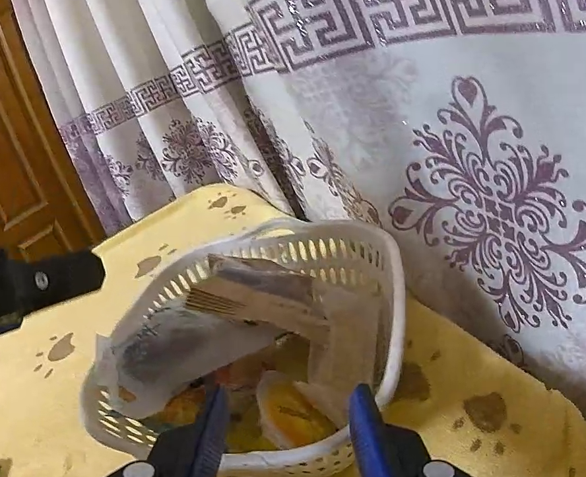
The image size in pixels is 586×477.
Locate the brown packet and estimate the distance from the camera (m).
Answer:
[257, 297], 0.179 m

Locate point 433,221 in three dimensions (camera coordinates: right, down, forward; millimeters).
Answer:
(85, -12, 235)

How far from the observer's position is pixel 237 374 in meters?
0.184

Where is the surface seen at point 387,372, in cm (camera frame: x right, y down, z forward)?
(3.6, 5.0, 14.4)

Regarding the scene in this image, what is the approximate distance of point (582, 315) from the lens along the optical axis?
15.8cm

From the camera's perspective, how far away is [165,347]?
0.582ft

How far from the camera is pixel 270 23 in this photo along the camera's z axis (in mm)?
204

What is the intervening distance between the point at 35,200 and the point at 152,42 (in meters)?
0.855

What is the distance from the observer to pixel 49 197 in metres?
1.178

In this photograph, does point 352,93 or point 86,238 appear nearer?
point 352,93

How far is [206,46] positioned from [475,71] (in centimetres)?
30.0

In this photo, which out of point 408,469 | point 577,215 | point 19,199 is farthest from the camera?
point 19,199

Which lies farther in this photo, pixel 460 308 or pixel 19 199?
pixel 19 199

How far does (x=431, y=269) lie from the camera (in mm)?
248

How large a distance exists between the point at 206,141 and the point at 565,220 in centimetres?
54.5

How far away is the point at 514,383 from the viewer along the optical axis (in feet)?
0.569

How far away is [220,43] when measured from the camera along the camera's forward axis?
0.384 metres

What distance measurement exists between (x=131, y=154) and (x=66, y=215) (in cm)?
62.6
